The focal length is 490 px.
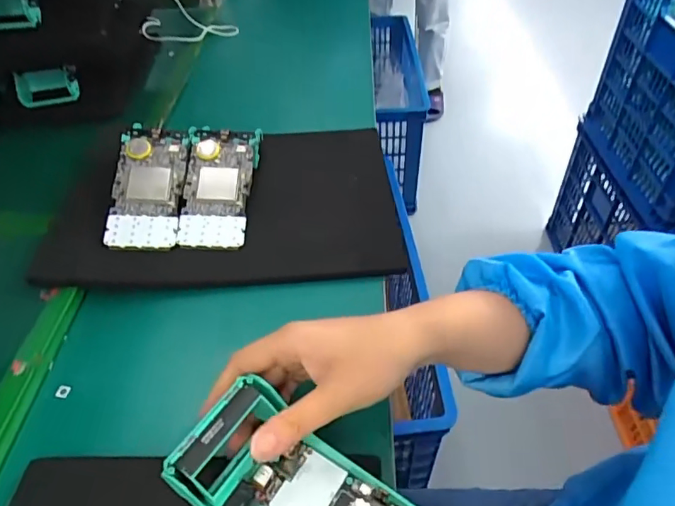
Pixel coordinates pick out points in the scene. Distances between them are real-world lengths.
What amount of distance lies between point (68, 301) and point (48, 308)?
0.018m

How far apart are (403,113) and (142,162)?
940 mm

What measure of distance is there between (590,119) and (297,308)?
1.122 m

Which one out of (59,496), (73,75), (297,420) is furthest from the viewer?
(73,75)

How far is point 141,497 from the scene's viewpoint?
0.339 metres

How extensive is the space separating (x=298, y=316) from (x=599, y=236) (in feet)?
3.302

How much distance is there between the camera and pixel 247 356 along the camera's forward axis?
1.098 ft

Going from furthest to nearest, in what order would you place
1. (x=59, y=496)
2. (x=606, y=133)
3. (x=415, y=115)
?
(x=415, y=115) → (x=606, y=133) → (x=59, y=496)

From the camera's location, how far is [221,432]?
29.7cm

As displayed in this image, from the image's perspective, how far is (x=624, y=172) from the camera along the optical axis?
1099 millimetres

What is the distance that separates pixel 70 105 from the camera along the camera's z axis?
0.637 metres

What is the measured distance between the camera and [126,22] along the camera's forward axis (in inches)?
28.95

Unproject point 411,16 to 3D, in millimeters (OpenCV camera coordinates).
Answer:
(329, -1051, 2151)

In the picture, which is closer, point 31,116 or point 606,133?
point 31,116

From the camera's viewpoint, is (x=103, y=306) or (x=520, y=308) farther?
(x=103, y=306)

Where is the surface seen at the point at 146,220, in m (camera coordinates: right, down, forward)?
(-0.188, -0.032, 0.489)

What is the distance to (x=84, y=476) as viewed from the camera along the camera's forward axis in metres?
0.345

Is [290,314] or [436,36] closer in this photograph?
[290,314]

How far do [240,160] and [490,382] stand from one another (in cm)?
33.7

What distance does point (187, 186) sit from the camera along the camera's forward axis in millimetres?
516

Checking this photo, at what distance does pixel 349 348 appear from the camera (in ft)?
1.054

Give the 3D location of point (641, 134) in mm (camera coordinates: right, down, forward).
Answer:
(643, -250, 1016)

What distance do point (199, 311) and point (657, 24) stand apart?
106.2 centimetres
